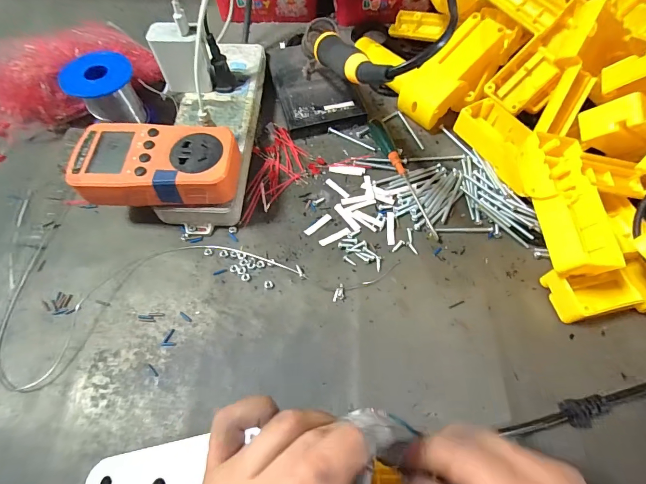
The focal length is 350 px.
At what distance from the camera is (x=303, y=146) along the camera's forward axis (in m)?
0.372

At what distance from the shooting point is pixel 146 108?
385 millimetres

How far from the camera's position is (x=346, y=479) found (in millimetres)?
121

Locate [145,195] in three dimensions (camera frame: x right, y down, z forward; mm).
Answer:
(-141, -37, 279)

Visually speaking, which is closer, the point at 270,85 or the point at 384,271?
the point at 384,271

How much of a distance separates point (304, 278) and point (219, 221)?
9.3cm

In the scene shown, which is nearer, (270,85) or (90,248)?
(90,248)

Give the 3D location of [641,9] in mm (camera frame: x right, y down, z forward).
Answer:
(317, -232, 350)

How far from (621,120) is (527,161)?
73 millimetres

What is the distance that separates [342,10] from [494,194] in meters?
0.314

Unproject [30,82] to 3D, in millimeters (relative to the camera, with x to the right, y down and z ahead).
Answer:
(-286, -156, 344)

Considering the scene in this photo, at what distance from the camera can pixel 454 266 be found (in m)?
0.311

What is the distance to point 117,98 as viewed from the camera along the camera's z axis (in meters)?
0.350

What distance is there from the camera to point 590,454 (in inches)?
9.61

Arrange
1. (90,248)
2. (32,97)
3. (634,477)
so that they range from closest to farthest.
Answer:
1. (634,477)
2. (90,248)
3. (32,97)

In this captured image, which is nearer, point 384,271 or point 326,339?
point 326,339

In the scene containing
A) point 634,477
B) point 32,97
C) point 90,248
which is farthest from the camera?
point 32,97

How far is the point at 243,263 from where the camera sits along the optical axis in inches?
12.18

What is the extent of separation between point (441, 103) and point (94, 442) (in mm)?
410

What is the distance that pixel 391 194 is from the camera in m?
0.341

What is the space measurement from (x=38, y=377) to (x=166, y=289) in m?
0.108

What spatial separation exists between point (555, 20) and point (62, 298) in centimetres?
52.4

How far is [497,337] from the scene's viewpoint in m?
0.279
